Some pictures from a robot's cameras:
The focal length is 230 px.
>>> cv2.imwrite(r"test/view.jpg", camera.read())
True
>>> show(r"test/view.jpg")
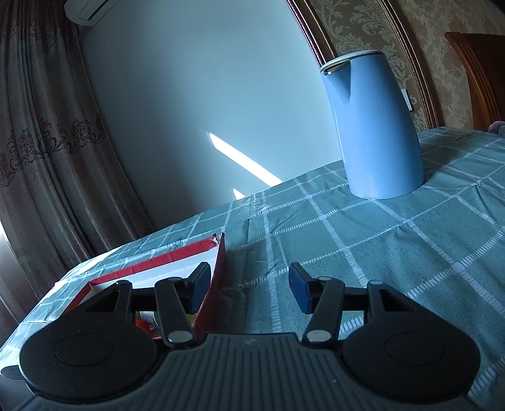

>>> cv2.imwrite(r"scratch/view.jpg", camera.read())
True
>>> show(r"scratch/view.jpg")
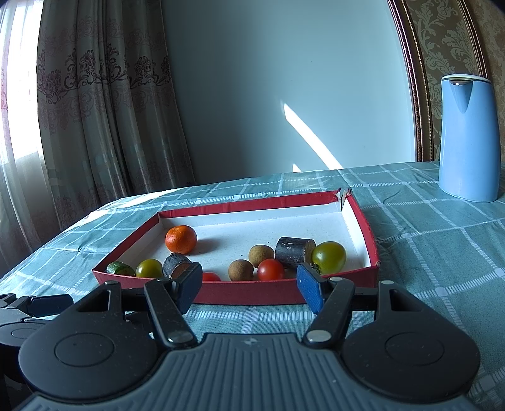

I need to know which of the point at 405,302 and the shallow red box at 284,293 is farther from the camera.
shallow red box at 284,293
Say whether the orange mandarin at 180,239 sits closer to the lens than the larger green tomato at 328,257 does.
no
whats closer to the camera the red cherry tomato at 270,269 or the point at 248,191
red cherry tomato at 270,269
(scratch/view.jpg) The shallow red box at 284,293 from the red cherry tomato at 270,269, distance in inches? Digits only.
1.4
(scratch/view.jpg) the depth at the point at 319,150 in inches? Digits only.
41.5
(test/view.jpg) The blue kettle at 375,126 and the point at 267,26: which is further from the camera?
point at 267,26
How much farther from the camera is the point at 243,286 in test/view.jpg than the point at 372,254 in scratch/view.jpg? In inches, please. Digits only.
3.2
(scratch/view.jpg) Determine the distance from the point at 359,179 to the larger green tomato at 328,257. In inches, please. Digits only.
13.6
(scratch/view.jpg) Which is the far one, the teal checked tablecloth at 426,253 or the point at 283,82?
point at 283,82
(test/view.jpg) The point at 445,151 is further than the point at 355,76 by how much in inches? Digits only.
3.9
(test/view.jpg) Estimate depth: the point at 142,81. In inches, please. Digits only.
41.3
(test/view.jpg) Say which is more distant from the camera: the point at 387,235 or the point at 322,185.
point at 322,185
